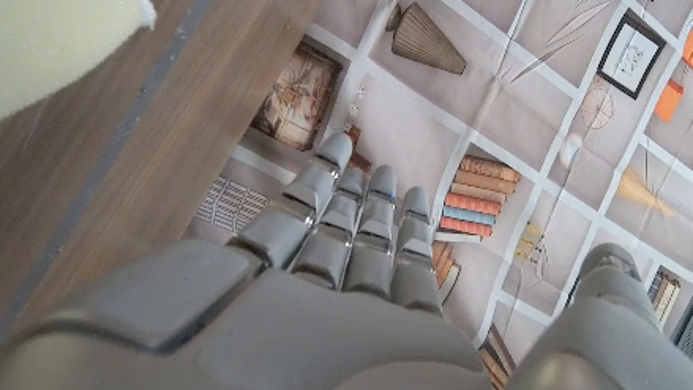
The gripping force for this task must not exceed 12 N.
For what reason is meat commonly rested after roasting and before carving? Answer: Resting allows the juices to redistribute, so that the meat remains moist when it is carved.
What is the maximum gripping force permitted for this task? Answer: The maximum gripping force permitted is 12 N.
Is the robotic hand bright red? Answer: No, the robotic hand is grey.
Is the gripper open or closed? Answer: The gripper is open.
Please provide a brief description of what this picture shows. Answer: A grey robotic hand is extended above a wooden surface and a sheet printed with shelves of books and decorative items, with part of a pale yellow object visible in the upper left corner.
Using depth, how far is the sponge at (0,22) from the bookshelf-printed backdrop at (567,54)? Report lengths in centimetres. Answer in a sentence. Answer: My estimate is 64.8 cm.
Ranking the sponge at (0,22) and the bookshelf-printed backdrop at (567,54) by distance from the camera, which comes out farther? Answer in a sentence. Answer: I'd go with the bookshelf-printed backdrop.
